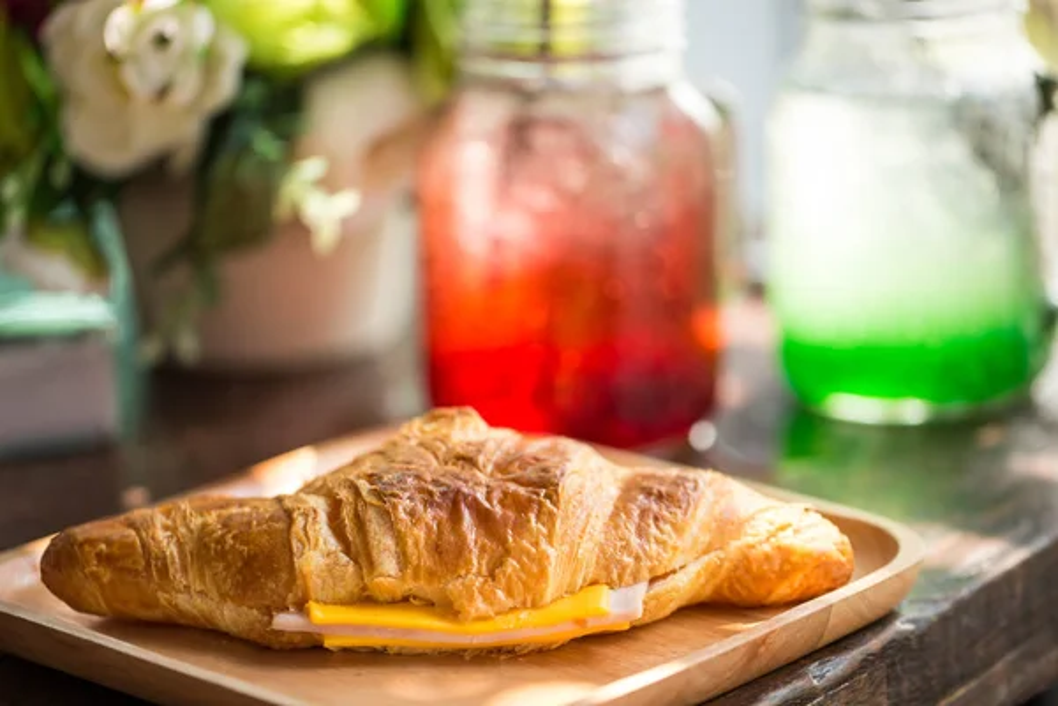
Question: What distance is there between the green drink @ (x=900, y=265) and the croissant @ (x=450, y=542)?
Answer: 226 millimeters.

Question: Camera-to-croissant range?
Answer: 606 millimeters.

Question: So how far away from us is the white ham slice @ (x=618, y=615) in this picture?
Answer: 612 millimeters.

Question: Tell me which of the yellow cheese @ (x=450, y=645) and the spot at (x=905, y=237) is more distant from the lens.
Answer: The spot at (x=905, y=237).

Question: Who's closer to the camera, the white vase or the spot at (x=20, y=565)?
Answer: The spot at (x=20, y=565).

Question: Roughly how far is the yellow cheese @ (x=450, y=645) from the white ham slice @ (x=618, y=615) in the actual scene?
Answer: 36 millimeters.

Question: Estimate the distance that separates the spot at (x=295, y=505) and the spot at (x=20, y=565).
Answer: 76 millimeters.

